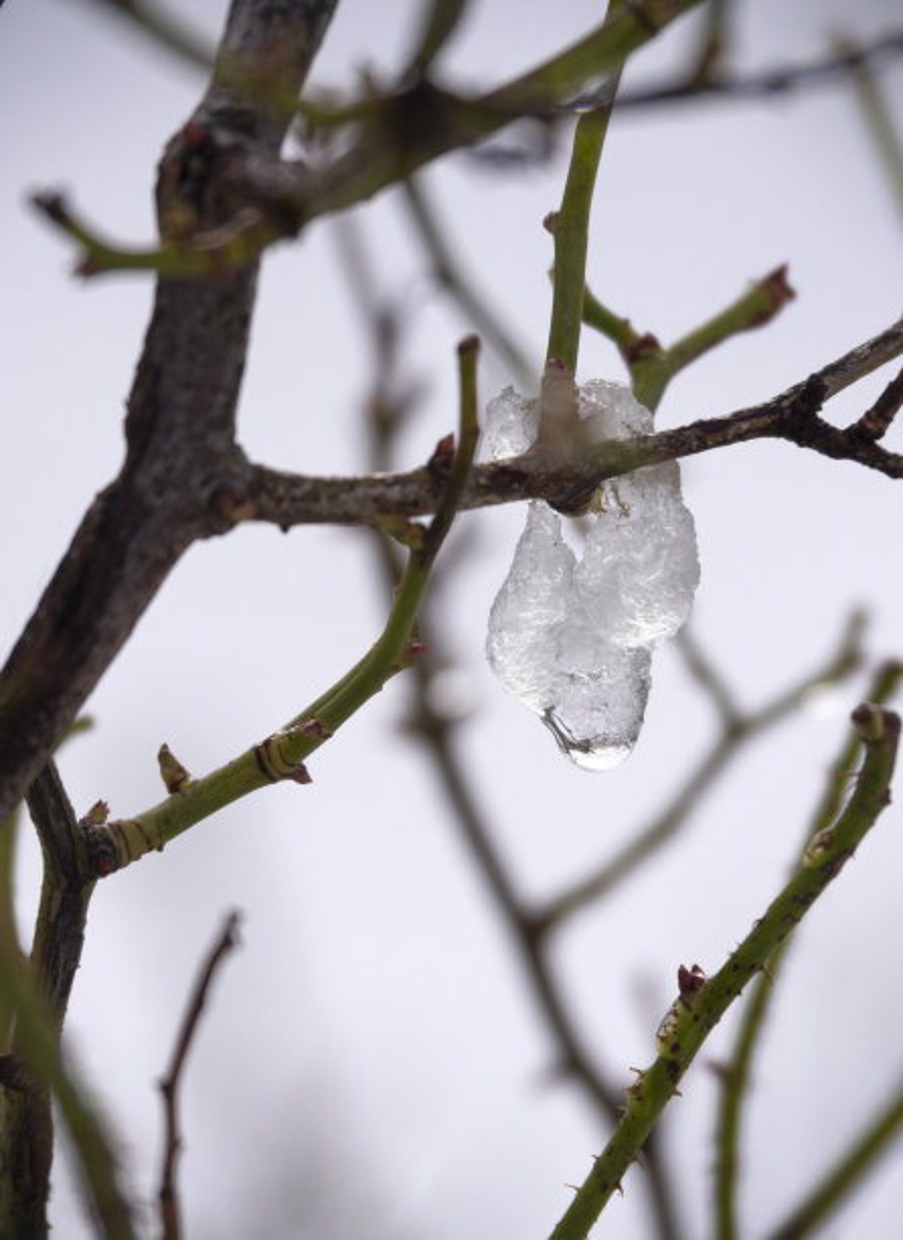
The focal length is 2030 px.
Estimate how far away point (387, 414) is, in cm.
44.0
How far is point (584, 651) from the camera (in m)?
0.26
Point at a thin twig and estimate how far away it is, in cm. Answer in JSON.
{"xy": [699, 783], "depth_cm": 37.8}
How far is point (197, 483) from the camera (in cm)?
19.9
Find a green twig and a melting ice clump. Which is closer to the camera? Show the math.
Green twig: at (331, 704), depth ~ 22.2 cm
Melting ice clump: at (592, 590), depth ~ 26.1 cm
Comparison: 22.2 < 26.1
Closer: green twig
